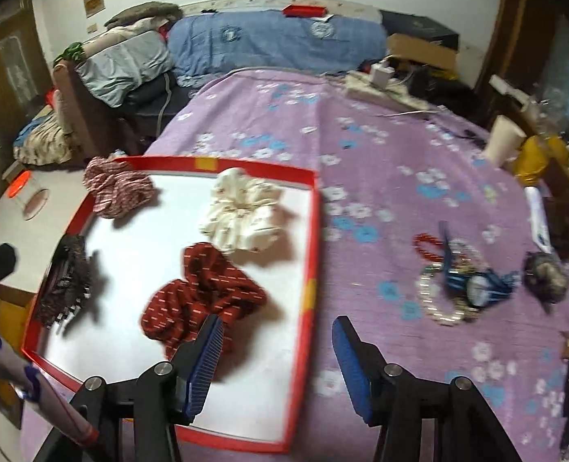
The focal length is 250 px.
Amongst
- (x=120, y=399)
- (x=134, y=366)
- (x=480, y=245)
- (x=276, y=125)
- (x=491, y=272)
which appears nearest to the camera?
(x=120, y=399)

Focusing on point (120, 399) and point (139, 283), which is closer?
point (120, 399)

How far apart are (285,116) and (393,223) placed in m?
0.25

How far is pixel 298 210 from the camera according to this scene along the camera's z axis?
0.861ft

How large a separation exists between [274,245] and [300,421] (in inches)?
6.22

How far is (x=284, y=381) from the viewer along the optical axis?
166 mm

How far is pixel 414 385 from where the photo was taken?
0.06 meters

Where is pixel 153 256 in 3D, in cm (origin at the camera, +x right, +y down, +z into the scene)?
(-12.7, 2.2, 21.7)

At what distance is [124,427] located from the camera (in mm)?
127

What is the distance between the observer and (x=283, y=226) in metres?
0.25

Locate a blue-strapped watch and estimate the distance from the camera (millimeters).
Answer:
(479,286), 202 millimeters

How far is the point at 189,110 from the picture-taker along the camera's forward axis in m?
0.39

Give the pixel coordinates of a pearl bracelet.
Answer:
[436, 305]

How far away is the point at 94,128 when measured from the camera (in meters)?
1.16

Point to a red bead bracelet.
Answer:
(428, 244)

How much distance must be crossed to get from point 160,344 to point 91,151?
69.47 inches

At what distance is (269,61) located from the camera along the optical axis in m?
1.26

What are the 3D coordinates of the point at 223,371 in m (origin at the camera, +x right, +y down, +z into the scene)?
(-0.047, 0.107, 0.166)

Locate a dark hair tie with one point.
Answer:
(546,278)

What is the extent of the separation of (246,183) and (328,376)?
7.33 inches

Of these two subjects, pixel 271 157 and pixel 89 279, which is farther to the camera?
pixel 271 157
